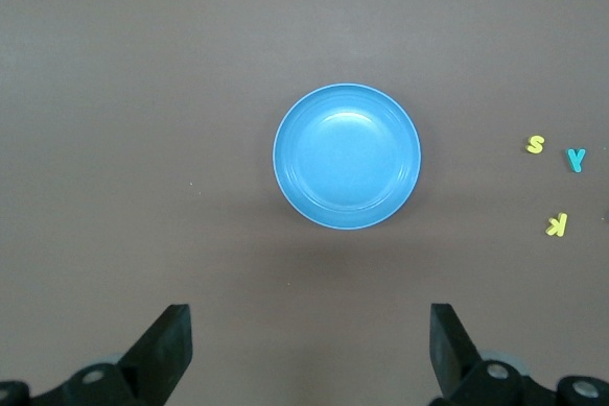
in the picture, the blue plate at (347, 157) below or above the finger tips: above
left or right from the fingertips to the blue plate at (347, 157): right
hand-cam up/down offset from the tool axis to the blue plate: up 1.2 in
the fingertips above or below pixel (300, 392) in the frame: above
